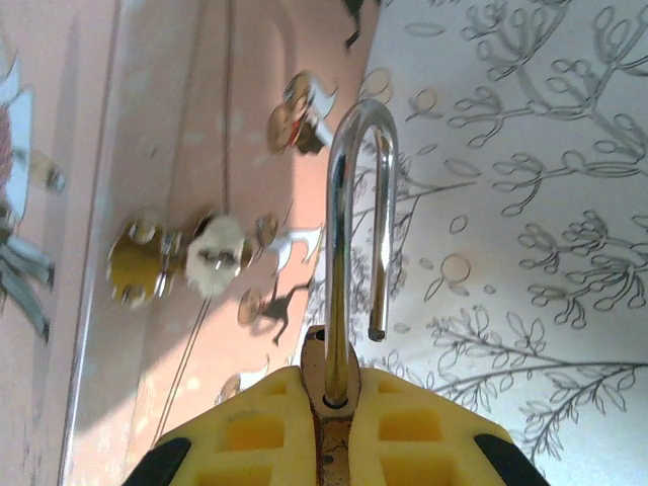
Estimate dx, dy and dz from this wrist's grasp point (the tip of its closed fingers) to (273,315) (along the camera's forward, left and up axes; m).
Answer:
(0.051, 0.020, 0.009)

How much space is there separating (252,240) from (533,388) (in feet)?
0.30

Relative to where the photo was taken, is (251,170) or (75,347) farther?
(251,170)

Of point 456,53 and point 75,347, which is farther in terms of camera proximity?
point 456,53

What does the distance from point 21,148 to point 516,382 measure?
152mm

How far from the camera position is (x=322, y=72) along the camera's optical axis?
124mm

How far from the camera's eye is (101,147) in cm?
8.0

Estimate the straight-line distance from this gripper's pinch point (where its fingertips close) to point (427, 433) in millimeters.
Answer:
27

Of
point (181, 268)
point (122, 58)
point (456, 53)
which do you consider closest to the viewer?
point (122, 58)

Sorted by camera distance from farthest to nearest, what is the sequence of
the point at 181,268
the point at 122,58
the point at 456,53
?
1. the point at 456,53
2. the point at 181,268
3. the point at 122,58

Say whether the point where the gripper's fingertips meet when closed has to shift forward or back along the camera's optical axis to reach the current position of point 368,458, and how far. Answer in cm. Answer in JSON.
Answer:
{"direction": "back", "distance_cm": 3.4}

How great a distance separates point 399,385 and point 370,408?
1.1 centimetres

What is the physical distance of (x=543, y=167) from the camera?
10.9 cm

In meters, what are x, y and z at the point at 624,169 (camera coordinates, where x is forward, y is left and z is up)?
(0.098, -0.075, 0.018)

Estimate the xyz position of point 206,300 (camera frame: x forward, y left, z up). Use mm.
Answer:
(113, 34, -16)

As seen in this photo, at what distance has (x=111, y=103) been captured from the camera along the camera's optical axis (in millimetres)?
78

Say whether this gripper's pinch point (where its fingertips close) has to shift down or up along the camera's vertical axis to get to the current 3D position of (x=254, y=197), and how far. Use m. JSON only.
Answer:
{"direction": "up", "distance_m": 0.049}

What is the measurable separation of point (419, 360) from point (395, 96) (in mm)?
89

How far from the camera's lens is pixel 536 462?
0.11 m

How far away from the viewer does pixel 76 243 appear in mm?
87

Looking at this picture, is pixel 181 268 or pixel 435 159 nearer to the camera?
pixel 181 268

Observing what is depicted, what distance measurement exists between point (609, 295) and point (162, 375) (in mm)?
121

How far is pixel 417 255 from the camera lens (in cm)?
13.1

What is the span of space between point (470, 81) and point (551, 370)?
0.286 ft

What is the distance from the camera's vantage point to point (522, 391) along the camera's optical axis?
11.3cm

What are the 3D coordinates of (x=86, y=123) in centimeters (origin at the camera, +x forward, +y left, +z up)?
(8.3, 5.1, 2.5)

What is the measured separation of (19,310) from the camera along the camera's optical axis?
108 millimetres
